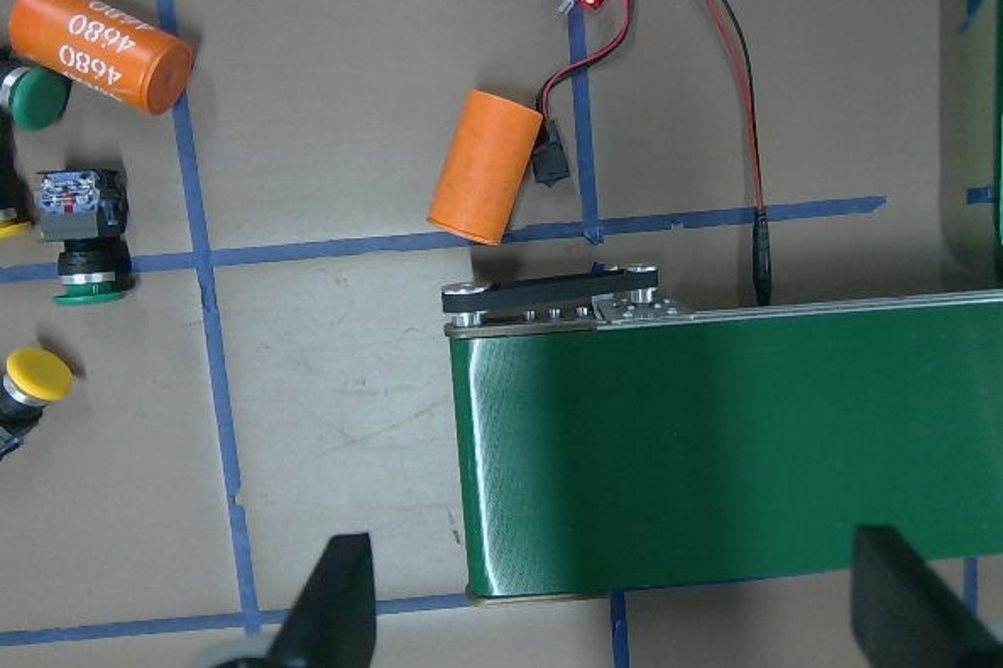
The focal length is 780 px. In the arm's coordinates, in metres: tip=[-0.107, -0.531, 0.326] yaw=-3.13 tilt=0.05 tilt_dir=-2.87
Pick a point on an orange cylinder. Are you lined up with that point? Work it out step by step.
Orange cylinder: at (70, 32)
Going straight down, the gripper lands at: (548, 324)
Offset right in the picture ≈ -0.251 m
Offset up in the picture ≈ 0.162 m
Picture right, in the arm's axes = (cos(yaw), sin(yaw)) = (cos(-3.13), sin(-3.13)) = (-1.000, -0.012)
Picture up, in the arm's axes = (-sin(yaw), cos(yaw)) = (0.012, -1.000)
Move = offset right × picture right + offset up × picture up = -0.251 × (-1.000, -0.012) + 0.162 × (0.012, -1.000) = (0.253, -0.159) m
Goal = tip + move = (-0.107, -0.531) + (0.253, -0.159) = (0.146, -0.690) m
Length of the move = √(0.253² + (-0.159)²) = 0.299 m
Lined up (within 0.02 m)? 0.299 ≥ 0.02, so no
